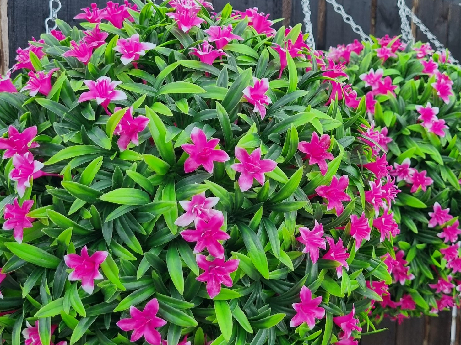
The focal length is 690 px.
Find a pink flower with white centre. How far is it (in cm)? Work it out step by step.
Pixel: (144, 324)
Endpoints: (116, 325), (165, 322)
Apparent size = √((165 - 116)² + (325 - 322)²) = 49 px
True size ≈ 4.0 cm
Distance = focal length × true size / apparent size = 690 × 4.0 / 49 = 56.3 cm
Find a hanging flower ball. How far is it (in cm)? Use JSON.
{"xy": [437, 172], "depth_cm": 86.6}
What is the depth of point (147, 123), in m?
0.588
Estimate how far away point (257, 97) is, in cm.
62.1
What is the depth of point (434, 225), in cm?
85.2
